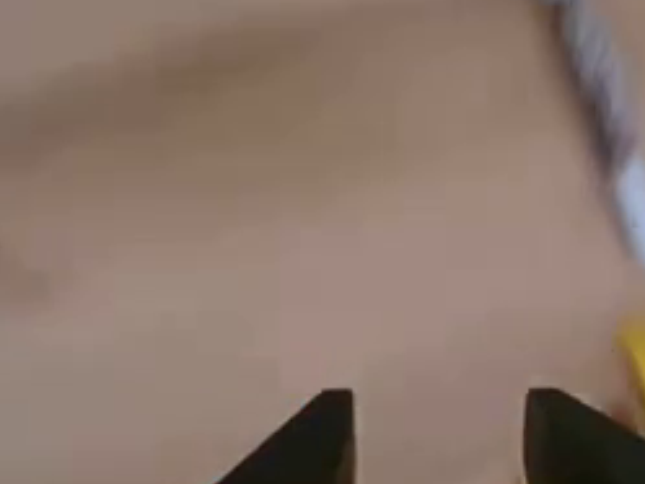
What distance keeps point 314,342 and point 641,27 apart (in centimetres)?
12.0

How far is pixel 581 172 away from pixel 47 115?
13.7cm

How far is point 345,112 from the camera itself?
0.698ft

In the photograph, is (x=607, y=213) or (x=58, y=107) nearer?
(x=58, y=107)

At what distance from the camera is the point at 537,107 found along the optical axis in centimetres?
21.9

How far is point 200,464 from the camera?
232 millimetres

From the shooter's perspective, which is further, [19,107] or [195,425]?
[195,425]

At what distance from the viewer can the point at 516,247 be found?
0.229m

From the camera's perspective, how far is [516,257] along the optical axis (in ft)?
0.755

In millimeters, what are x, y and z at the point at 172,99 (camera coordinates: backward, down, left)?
(-206, -34, 36)

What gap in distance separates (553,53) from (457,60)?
0.026 meters

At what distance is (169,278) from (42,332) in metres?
0.035

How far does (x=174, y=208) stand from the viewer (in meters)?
0.213

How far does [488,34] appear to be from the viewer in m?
0.213

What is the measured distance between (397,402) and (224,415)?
49 millimetres

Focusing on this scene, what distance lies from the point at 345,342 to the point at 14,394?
87 millimetres

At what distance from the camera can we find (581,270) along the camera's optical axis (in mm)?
234

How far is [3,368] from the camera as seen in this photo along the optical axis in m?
0.217

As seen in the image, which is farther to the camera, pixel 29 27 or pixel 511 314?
pixel 511 314

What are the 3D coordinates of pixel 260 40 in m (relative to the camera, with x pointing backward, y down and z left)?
(-0.205, -0.048, 0.015)

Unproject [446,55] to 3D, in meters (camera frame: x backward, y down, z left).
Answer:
(-0.212, -0.047, -0.032)
